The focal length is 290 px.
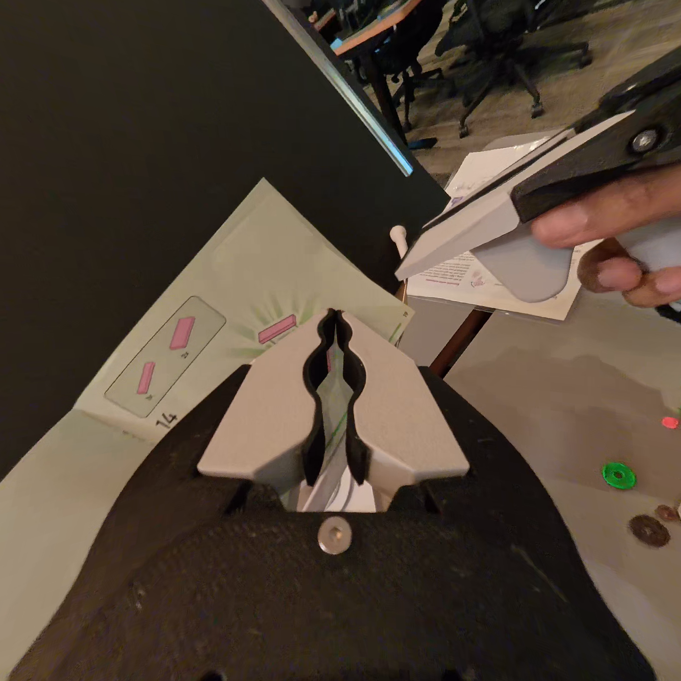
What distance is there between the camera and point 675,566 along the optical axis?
162 mm

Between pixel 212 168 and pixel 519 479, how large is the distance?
6.43 inches

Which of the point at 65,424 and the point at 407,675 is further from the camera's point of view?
the point at 65,424

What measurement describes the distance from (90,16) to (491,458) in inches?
8.21

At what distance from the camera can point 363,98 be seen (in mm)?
167

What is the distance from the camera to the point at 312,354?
101 millimetres

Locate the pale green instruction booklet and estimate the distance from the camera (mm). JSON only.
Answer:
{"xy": [265, 265], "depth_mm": 143}

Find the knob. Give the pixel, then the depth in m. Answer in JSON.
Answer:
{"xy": [398, 236], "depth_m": 0.176}

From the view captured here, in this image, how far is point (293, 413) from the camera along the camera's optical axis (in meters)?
0.08

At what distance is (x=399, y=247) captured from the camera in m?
0.17

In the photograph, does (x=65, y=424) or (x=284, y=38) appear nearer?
(x=65, y=424)

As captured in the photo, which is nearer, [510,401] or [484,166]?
[510,401]

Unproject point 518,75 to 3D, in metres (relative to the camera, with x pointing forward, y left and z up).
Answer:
(1.576, -0.981, 1.463)

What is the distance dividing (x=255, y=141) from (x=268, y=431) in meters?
0.14

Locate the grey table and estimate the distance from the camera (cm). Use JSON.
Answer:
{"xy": [552, 405], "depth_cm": 23.2}

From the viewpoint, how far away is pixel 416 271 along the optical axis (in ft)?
0.52

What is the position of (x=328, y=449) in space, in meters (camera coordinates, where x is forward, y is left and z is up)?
(0.145, 0.006, -0.055)

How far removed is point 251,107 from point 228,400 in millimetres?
142

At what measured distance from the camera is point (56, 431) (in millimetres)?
110

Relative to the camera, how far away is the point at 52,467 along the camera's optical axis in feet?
0.35
